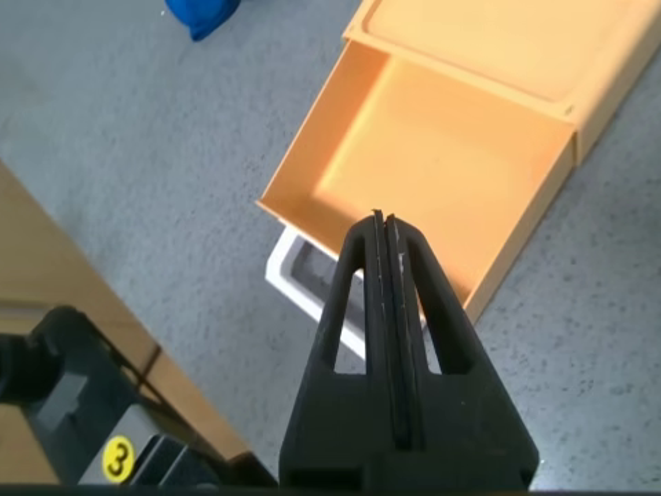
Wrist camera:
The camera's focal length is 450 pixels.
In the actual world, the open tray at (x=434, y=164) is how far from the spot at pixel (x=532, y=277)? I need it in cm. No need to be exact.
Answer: 12 cm
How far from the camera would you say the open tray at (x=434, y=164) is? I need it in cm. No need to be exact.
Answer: 37 cm
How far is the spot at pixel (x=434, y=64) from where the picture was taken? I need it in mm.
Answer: 309 mm
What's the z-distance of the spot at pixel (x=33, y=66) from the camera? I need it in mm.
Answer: 776 mm
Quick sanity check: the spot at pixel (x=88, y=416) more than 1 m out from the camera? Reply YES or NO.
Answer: NO
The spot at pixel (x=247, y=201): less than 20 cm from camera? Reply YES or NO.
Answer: NO
